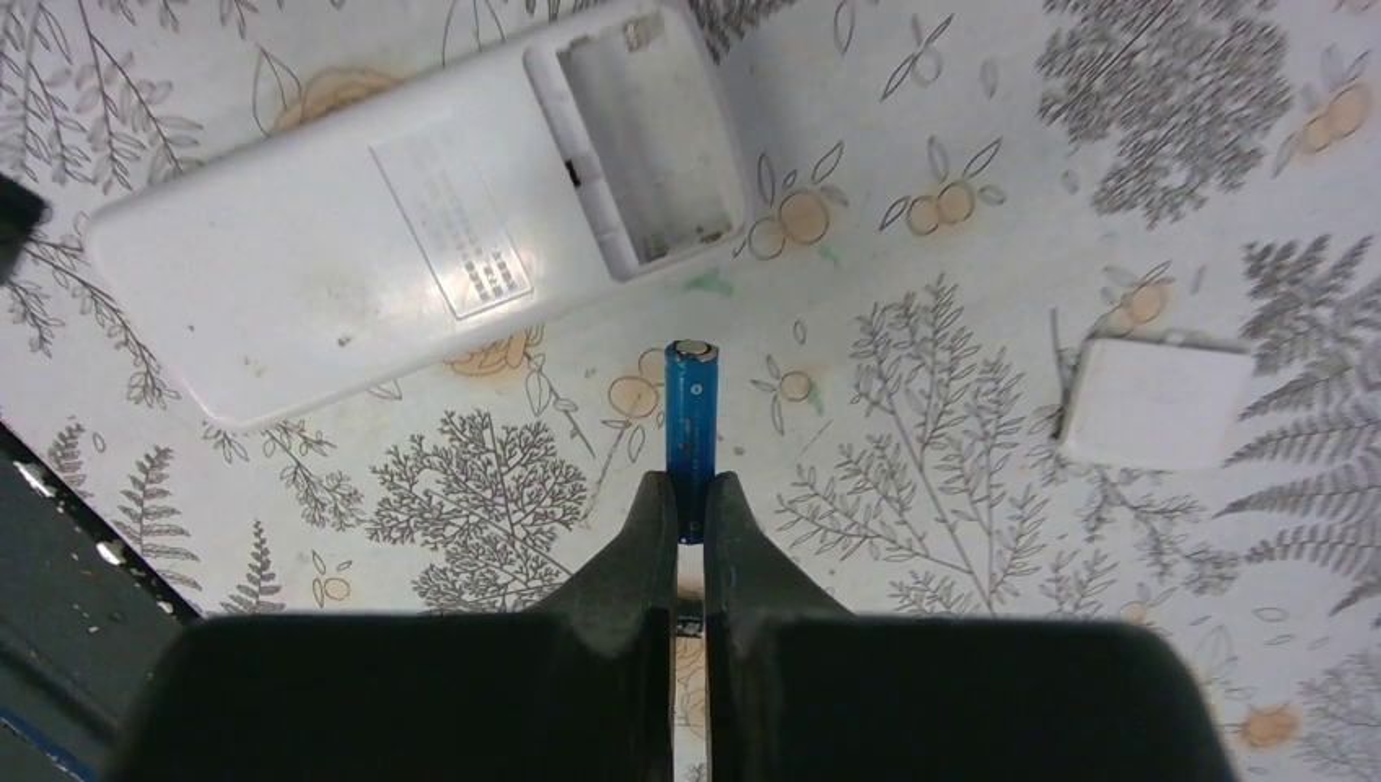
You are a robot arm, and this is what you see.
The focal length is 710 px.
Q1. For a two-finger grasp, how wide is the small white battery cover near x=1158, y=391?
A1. About 4 centimetres

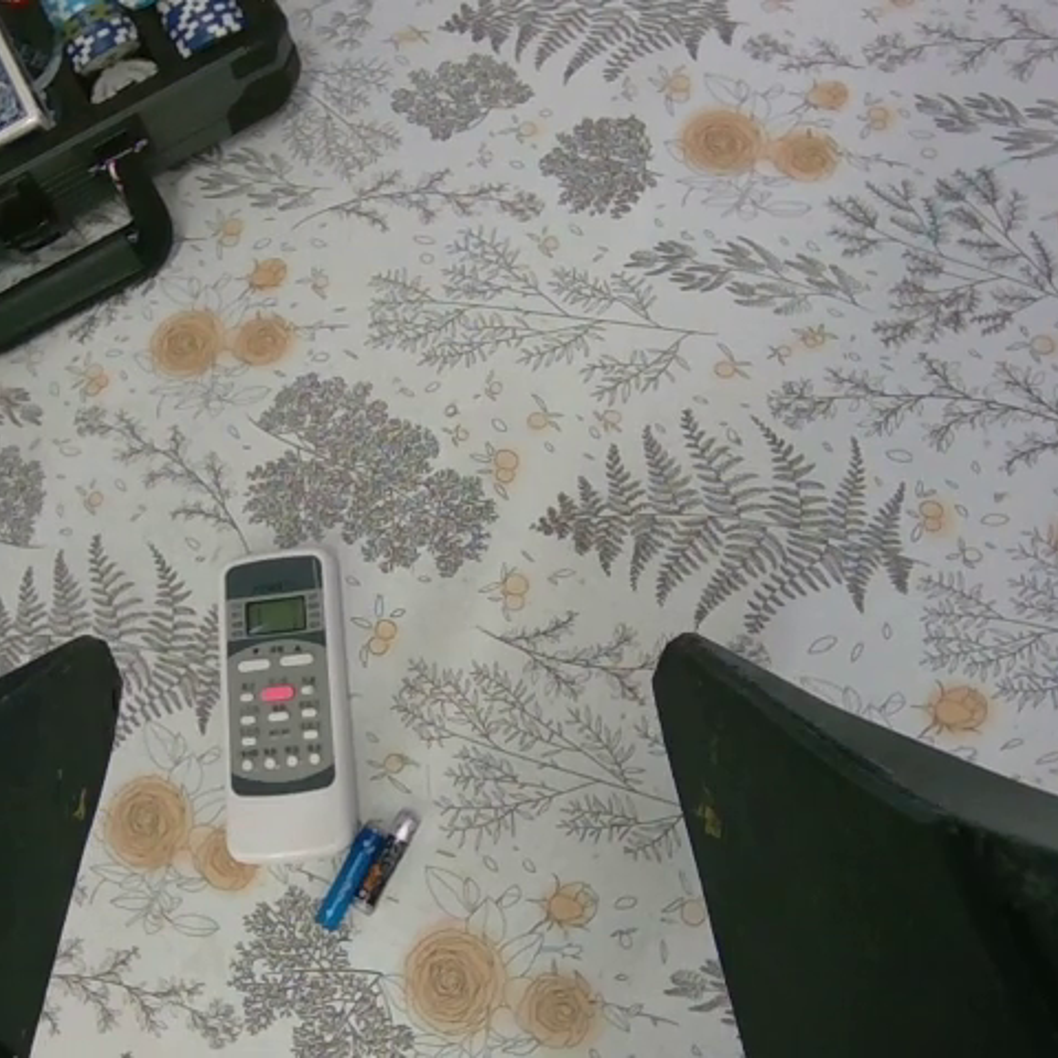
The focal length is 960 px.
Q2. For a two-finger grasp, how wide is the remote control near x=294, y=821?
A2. About 5 centimetres

